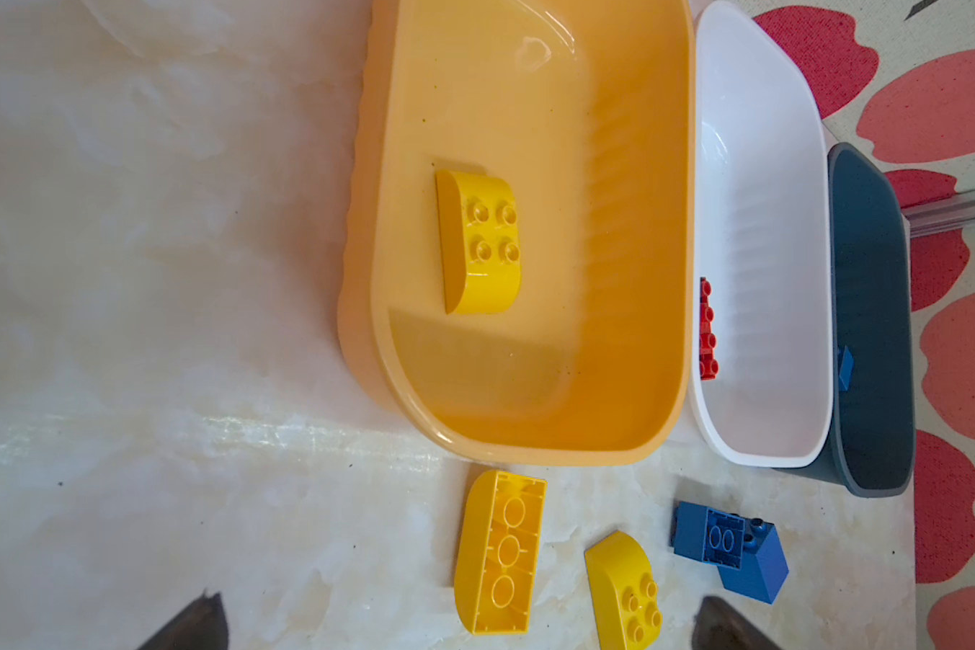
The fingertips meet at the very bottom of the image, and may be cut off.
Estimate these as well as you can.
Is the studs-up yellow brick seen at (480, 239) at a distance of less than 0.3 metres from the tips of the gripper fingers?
yes
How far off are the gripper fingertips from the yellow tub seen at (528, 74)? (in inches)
10.3 inches
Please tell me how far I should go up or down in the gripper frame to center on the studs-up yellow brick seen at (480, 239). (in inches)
up: 1.1 inches
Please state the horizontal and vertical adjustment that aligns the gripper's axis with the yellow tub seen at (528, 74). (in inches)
right: 1.7 inches; up: 3.6 inches
